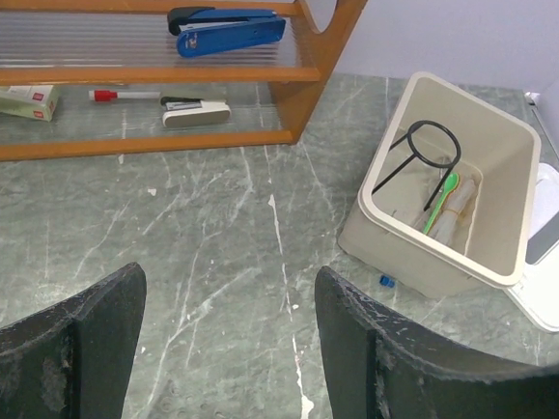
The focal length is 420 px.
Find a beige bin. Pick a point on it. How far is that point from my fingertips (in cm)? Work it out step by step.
Where the fingertips would meet: pixel (229, 269), depth ≈ 14.9 cm
Beige bin: pixel (442, 270), depth ≈ 51.9 cm
Forward = object depth - fingertip depth = 51.9 - 14.9 = 37.0 cm
Right of the fingertips ≈ 25.1 cm
Down from the fingertips ≈ 4.5 cm
Total distance = sqrt(forward^2 + right^2 + down^2) = sqrt(37.0^2 + 25.1^2 + 4.5^2) = 44.9 cm
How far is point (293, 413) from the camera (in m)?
0.506
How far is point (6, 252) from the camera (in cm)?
52.5
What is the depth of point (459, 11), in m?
0.705
